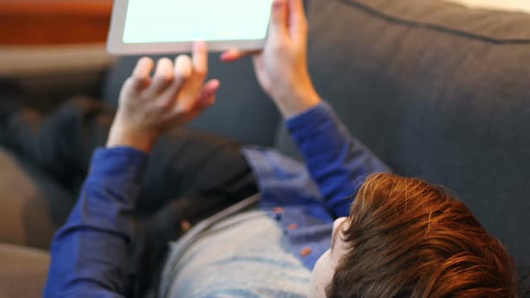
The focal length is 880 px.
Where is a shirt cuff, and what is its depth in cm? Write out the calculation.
Position in the image: (119, 162)
Edges: (91, 162), (145, 163)
Apparent size = sqrt((145 - 91)**2 + (163 - 162)**2) = 54 px
Physical size ~ 8.3 cm
Distance from the camera = focal length * physical size / apparent size = 880 * 8.3 / 54 = 135.3 cm
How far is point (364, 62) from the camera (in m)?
1.370
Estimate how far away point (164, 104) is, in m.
1.318
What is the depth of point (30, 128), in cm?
182.3
